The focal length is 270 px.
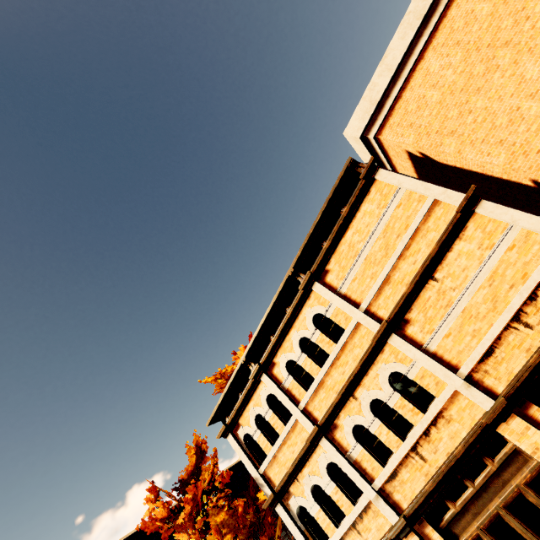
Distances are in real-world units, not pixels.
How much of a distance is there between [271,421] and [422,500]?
15.7 ft

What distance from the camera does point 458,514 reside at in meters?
6.51

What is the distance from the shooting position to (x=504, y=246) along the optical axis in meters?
6.38

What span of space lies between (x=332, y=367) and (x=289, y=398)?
196 centimetres

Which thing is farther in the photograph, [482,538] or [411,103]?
[411,103]

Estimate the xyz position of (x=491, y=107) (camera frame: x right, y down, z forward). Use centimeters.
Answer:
(564, -413, 687)

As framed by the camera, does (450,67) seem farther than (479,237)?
Yes

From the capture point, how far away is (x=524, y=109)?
648cm

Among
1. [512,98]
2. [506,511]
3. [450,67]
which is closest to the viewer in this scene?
[506,511]

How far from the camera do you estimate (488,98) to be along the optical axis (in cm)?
692

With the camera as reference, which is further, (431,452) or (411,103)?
(411,103)

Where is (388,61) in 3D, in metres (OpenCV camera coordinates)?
(3.66, -6.44, 8.33)

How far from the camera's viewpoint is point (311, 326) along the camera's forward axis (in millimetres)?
9117

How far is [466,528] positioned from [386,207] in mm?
8256

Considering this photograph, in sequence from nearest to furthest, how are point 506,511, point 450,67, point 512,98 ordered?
point 506,511 < point 512,98 < point 450,67

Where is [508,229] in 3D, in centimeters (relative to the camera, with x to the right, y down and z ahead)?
(561, -96, 636)

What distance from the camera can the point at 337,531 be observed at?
7.84m

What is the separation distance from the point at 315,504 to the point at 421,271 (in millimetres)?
7793

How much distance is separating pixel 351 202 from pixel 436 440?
6.86 meters

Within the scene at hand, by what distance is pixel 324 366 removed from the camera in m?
8.62

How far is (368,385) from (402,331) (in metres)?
1.88

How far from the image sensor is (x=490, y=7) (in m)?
7.12

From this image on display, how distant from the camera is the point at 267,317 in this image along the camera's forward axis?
9891mm
